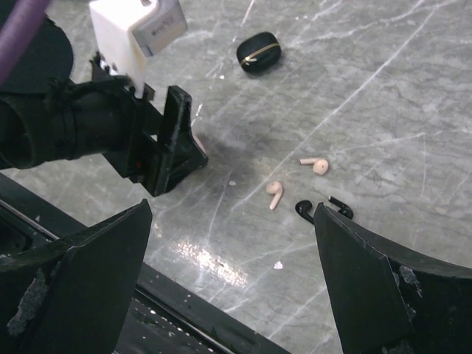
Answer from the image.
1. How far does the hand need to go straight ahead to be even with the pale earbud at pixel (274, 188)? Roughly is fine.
Roughly 11 cm ahead of the tips.
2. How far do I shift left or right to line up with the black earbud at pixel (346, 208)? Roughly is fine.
That's 11 cm to the right.
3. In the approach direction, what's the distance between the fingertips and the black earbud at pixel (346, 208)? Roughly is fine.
Around 9 cm to go.
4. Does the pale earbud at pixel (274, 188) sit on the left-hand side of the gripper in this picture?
No.
